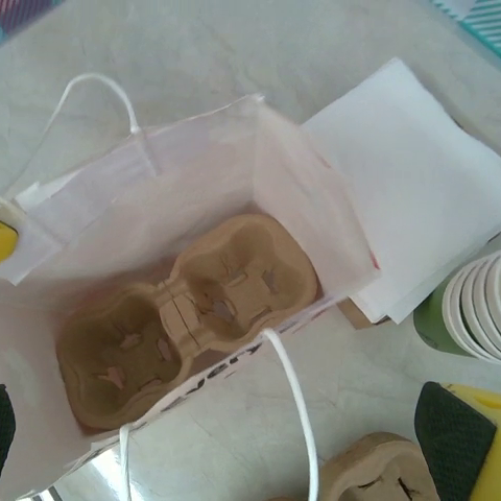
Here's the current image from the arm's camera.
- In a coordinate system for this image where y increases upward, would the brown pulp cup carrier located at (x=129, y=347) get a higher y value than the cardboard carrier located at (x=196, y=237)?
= no
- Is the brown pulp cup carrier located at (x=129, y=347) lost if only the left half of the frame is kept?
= no
